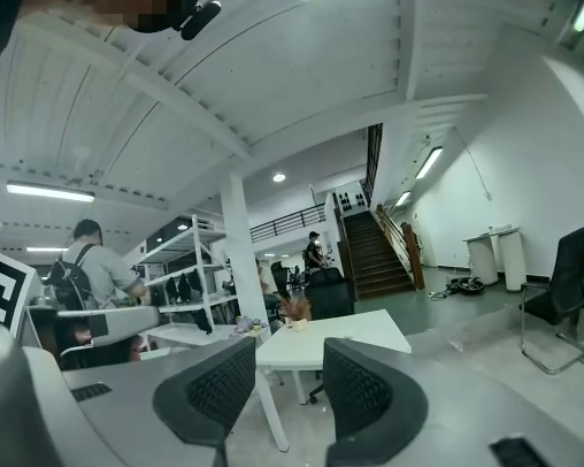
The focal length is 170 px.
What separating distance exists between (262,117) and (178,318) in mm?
3984

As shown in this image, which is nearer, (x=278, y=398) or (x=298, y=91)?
(x=278, y=398)

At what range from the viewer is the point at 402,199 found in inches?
178.03

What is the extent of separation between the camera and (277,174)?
736.4cm

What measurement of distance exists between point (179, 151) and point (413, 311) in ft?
12.181

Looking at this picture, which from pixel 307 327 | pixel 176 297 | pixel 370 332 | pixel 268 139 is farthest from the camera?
pixel 268 139

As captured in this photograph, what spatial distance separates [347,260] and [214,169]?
2.897 meters

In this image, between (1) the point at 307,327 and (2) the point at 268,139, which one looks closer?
(1) the point at 307,327

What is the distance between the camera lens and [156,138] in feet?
5.116

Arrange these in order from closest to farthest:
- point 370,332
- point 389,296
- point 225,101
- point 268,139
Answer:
point 370,332 → point 225,101 → point 268,139 → point 389,296

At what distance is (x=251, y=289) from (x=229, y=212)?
3.300 feet

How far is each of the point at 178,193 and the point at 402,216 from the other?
18.758 feet

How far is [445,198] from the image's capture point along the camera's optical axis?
3167 mm

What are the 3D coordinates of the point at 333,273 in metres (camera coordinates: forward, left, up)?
(1.667, -0.418, -0.391)

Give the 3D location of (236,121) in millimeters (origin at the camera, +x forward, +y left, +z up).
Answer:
(1739, 608, 1257)

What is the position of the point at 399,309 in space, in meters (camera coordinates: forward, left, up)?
(2.157, -1.585, -1.087)

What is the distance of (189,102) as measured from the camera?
1.245 m

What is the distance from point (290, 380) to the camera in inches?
60.94

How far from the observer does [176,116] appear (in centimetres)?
141.6

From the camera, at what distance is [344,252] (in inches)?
135.78

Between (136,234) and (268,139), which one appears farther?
(136,234)

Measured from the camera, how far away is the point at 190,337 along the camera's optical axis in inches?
62.69

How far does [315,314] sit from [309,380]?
75.6 cm
